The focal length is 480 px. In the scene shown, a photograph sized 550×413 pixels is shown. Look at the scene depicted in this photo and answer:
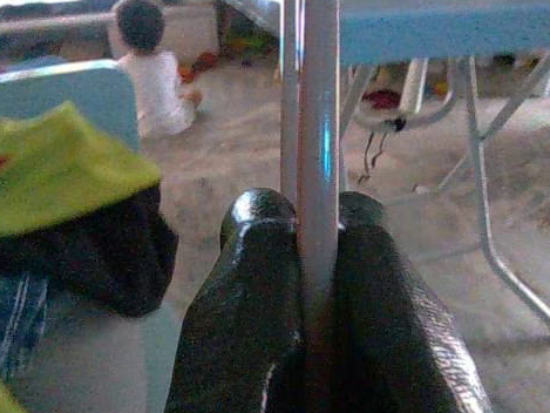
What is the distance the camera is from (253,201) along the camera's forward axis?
0.287 feet

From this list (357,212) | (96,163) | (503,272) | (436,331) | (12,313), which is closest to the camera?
(436,331)

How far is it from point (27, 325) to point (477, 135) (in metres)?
0.934

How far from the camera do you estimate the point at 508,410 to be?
88.4cm

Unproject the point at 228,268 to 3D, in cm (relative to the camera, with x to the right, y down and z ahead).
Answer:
(-0.7, 0.9, 6.9)

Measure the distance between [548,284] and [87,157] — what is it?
1135 millimetres

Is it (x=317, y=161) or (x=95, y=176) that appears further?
(x=95, y=176)

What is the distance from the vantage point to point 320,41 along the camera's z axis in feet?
0.263

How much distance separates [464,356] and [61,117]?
384 millimetres

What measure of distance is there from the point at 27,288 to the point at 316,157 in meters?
0.266

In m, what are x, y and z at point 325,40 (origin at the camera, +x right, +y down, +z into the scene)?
(0.009, -0.028, 0.080)

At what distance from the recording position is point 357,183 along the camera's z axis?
1.493 m

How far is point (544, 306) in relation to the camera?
3.319 ft

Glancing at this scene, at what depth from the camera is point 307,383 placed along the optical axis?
0.068m

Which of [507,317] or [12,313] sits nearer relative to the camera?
[12,313]

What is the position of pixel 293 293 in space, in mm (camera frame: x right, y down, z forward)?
(3, 12, 65)

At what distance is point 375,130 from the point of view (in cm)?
93.8

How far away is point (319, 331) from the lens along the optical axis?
0.069 meters

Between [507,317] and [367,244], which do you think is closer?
[367,244]

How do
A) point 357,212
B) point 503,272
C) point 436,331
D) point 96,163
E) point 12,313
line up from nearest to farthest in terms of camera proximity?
point 436,331, point 357,212, point 12,313, point 96,163, point 503,272

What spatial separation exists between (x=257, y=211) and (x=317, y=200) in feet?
0.042

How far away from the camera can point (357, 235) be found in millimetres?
75

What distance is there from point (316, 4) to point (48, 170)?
30.0 cm
